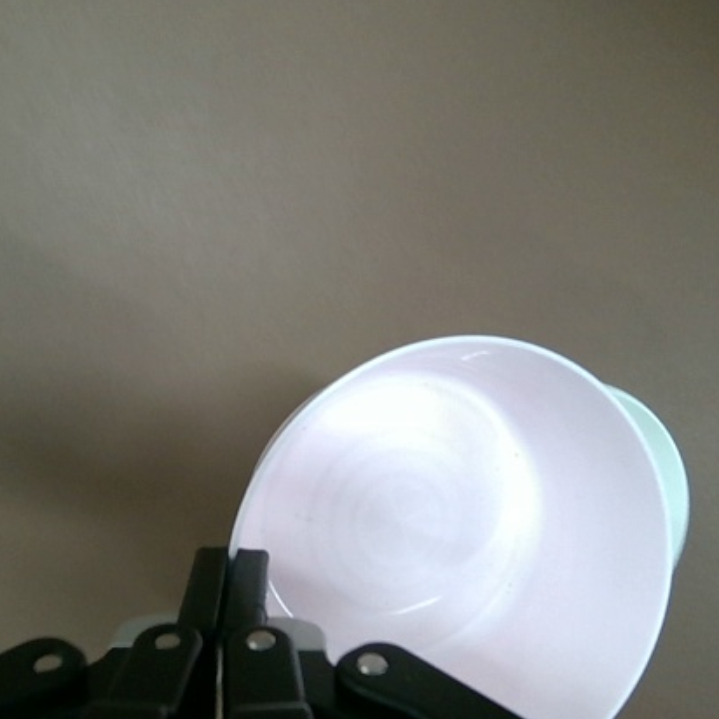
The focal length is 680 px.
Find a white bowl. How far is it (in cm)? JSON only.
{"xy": [459, 508], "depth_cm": 20.1}
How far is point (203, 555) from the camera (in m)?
0.15
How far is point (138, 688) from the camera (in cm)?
10.2
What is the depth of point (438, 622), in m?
0.20
